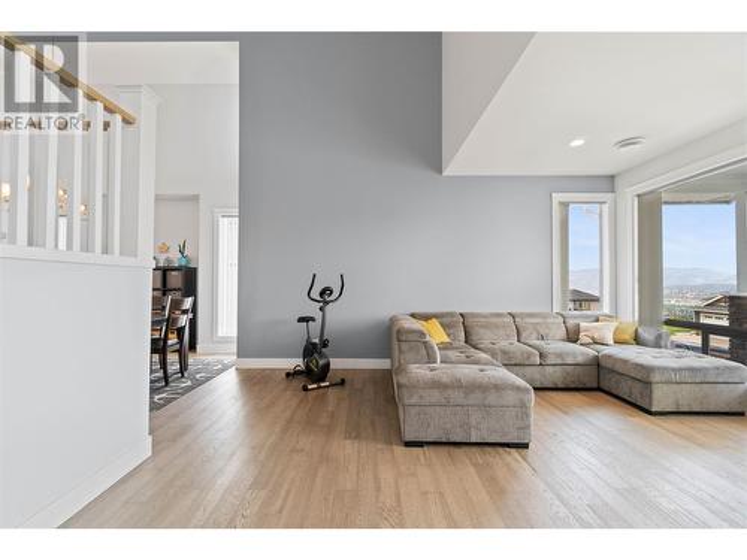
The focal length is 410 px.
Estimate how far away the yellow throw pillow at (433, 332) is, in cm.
473.4
